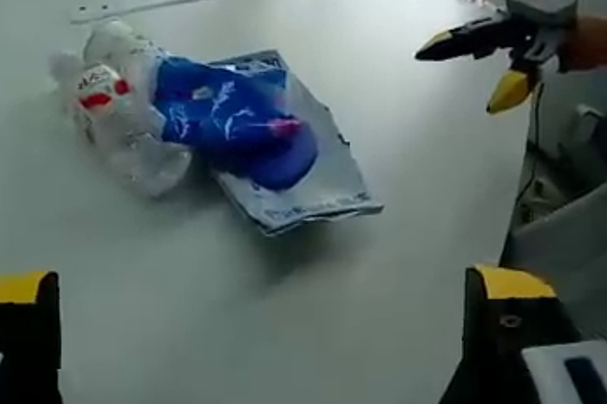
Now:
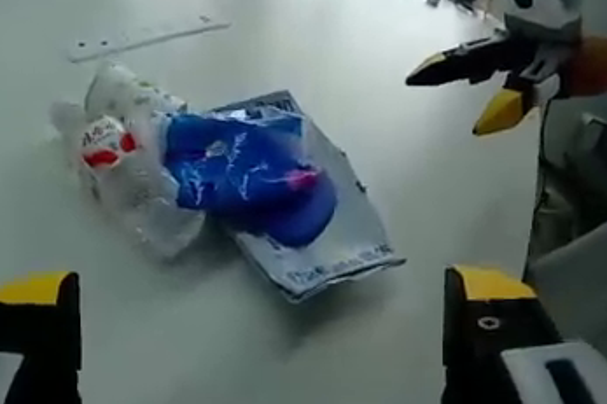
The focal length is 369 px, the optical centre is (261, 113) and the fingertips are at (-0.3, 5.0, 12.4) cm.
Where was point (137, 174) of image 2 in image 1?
[128, 113]
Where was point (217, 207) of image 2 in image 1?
[201, 144]
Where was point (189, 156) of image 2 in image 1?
[177, 97]
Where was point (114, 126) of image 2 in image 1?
[109, 73]
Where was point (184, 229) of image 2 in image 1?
[170, 167]
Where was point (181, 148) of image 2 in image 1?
[169, 89]
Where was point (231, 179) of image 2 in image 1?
[216, 120]
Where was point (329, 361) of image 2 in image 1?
[310, 298]
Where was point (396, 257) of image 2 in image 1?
[373, 205]
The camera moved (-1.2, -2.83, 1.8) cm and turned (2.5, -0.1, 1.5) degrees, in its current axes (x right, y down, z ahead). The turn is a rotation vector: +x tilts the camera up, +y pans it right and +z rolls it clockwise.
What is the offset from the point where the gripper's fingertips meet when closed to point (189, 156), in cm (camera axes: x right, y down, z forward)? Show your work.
Match in image 1: (177, 97)
Lens distortion: small
Corrected for the turn = (177, 97) rotated by (-2.5, 0.1, -1.5) degrees = (178, 115)
Shift in y = 115 - 156 = -41 px
Pixels from centre = 115 - 113 = 2 px
Depth = (focal length × move down - pixels from centre × move ahead) / shift = (369 × (-2.83) - 2 × 1.8) / (-41) = (-1044.27 - 3.6) / (-41) = -1047.87 / (-41) = 25.6 cm
Right of the camera = (x - centre x) × depth / focal length = (189 - 261) × 25.6 / 369 = -5.0 cm
Down from the camera = (y - centre y) × depth / focal length = (156 - 113) × 25.6 / 369 = 3.0 cm
Offset = (right, down, depth) - fingertips = (-5.0, 3.0, 25.6) - (-0.3, 5.0, 12.4) = (-4.7, -2.0, 13.2) cm
Between the fingers? no
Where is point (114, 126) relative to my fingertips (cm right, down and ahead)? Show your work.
Match in image 1: (109, 73)
Lens distortion: too large to triangulate
Estimated depth ≈ 27.8 cm
Right of the camera ≈ -11.8 cm
Down from the camera ≈ 1.1 cm
Offset = (right, down, depth) - fingertips = (-11.8, 1.1, 27.8) - (-0.3, 5.0, 12.4) = (-11.5, -3.9, 15.4) cm
Between the fingers? no
